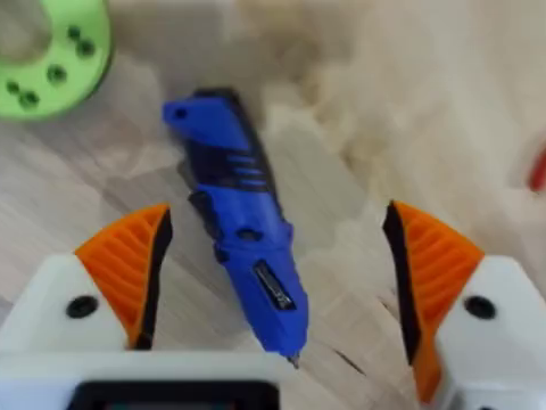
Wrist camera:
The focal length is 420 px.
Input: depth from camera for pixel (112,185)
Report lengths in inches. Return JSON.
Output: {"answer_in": 10.3}
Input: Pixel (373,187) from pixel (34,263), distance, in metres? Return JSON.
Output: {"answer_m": 0.243}
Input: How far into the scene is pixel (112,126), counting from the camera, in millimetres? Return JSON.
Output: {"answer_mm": 247}
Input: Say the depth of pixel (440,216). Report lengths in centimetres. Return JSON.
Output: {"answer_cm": 35.6}
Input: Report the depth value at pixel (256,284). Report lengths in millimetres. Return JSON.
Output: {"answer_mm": 277}
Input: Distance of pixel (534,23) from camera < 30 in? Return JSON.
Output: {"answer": true}
